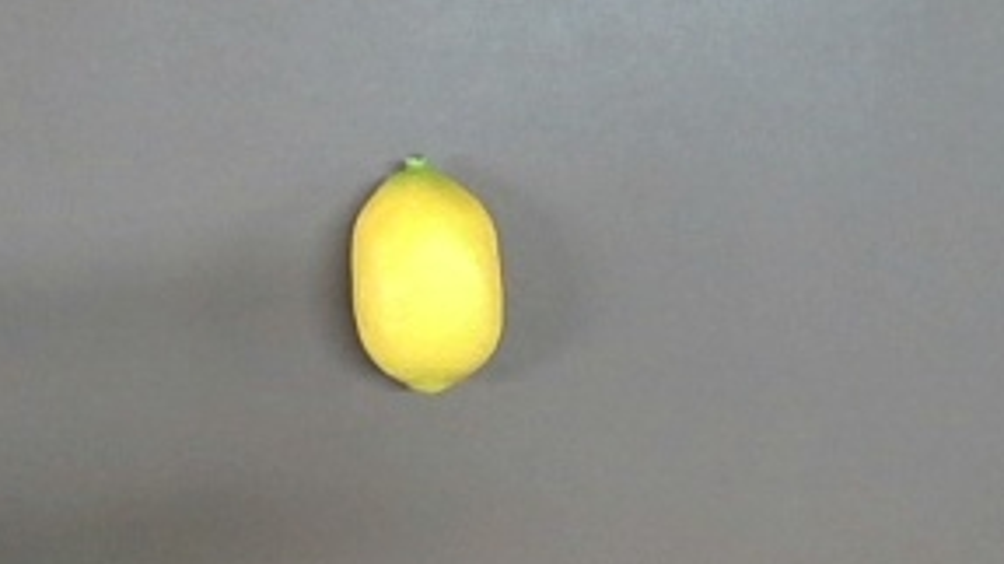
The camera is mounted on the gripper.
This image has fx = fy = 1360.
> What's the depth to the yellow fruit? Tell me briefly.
Its depth is about 51.8 cm.
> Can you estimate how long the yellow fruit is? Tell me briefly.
Around 8.8 cm, longest side.
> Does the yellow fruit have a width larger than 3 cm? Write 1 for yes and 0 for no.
1
